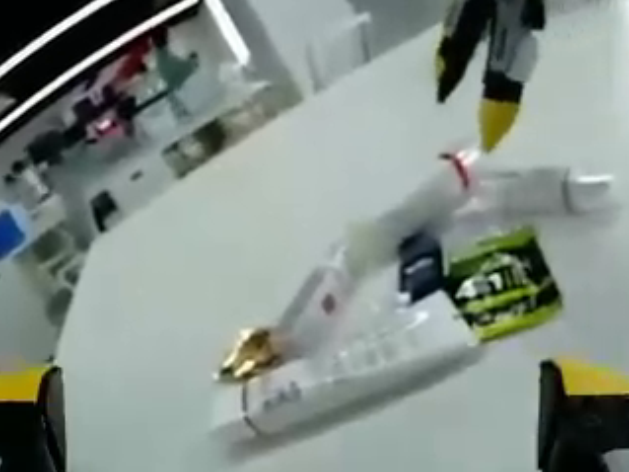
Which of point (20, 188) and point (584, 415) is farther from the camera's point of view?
point (20, 188)

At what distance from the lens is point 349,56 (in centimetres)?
140.5

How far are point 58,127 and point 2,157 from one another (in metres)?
0.81

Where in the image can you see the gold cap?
(247, 354)

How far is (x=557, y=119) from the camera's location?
0.41m

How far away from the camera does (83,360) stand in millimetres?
495

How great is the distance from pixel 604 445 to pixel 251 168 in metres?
0.85

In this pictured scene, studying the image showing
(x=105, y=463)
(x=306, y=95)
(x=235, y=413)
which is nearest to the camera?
(x=235, y=413)

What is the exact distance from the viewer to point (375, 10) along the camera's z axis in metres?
3.05

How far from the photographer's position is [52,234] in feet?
7.34

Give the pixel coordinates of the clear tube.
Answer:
[484,192]

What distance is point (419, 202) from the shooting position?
1.256 ft

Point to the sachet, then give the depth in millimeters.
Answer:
(497, 281), 278 millimeters

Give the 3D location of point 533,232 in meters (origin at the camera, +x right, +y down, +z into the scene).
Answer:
(0.172, 0.001, 0.298)

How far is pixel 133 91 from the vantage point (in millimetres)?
4257

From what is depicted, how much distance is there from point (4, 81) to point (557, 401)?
17.079ft

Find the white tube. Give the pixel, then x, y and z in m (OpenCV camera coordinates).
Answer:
(355,376), at (0.027, 0.089, 0.253)

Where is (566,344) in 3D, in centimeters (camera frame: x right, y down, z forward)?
(15.1, 6.8, 21.3)

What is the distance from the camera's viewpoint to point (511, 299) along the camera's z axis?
26.0 centimetres

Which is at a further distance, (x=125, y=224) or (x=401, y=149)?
(x=125, y=224)

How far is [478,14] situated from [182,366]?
16.43 inches
